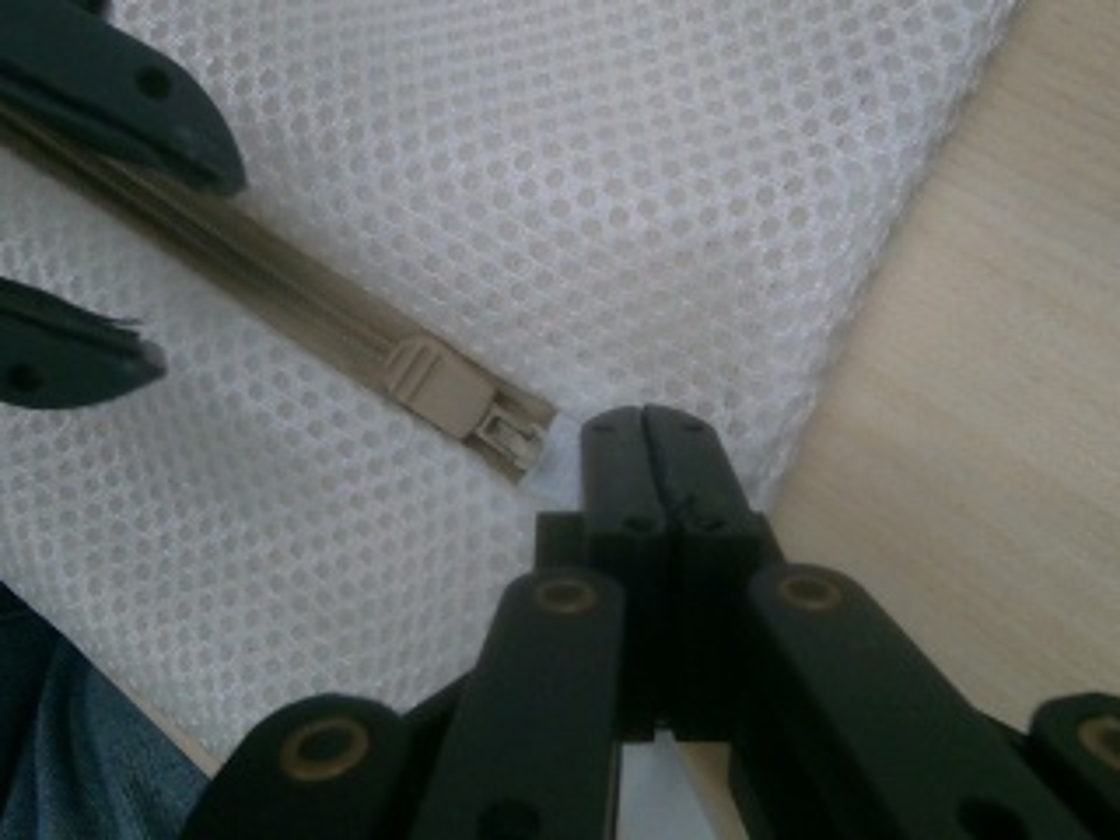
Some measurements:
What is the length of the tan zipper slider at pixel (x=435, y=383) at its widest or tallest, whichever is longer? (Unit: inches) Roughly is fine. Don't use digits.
one inch
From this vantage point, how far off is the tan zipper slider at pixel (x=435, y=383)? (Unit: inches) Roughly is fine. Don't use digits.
four inches
